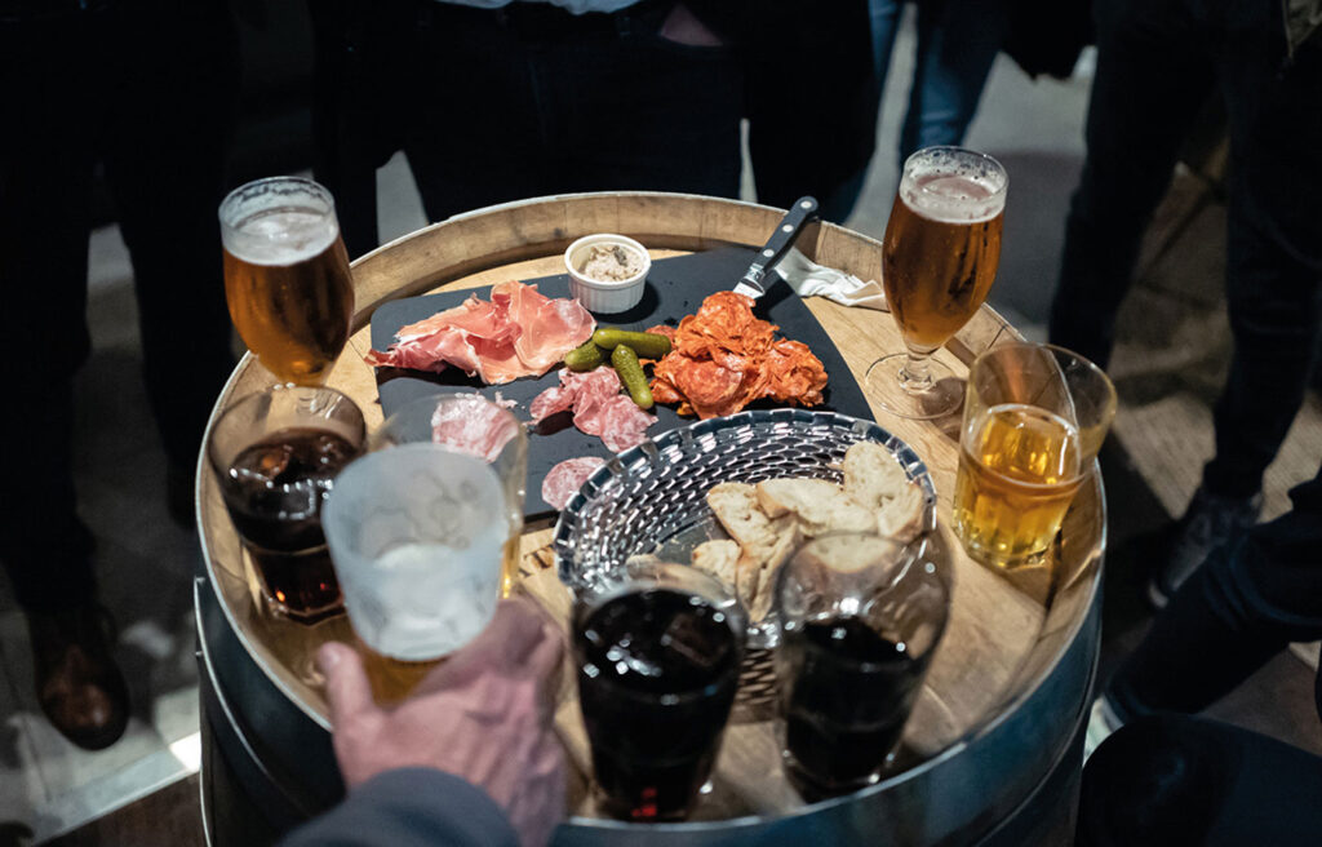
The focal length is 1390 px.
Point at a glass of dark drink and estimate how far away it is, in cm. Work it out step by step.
Position in the image: (852, 657)
Opposite edges: (821, 797), (877, 535)
Apparent size = √((877 - 821)² + (797 - 535)²) = 268 px
Real size ≈ 14.2 cm
Distance = focal length × real size / apparent size = 1390 × 14.2 / 268 = 73.6 cm
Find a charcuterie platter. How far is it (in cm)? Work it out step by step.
Position in the image: (653, 311)
Opposite edges: (380, 382), (824, 331)
Apparent size = √((824 - 380)² + (382 - 331)²) = 447 px
Real size ≈ 32.7 cm
Distance = focal length × real size / apparent size = 1390 × 32.7 / 447 = 101.7 cm
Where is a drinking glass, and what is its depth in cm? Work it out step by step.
Position in the image: (937, 271)
Opposite edges: (909, 416), (961, 150)
Apparent size = √((961 - 909)² + (416 - 150)²) = 271 px
Real size ≈ 18.2 cm
Distance = focal length × real size / apparent size = 1390 × 18.2 / 271 = 93.4 cm
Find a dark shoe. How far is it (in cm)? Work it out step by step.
Position in the image: (79, 675)
Opposite edges: (60, 612), (101, 748)
Apparent size = √((101 - 60)² + (748 - 612)²) = 142 px
Real size ≈ 13.6 cm
Distance = focal length × real size / apparent size = 1390 × 13.6 / 142 = 133.1 cm
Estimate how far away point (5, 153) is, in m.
1.152
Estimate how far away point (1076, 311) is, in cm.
161.1
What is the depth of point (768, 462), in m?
0.913
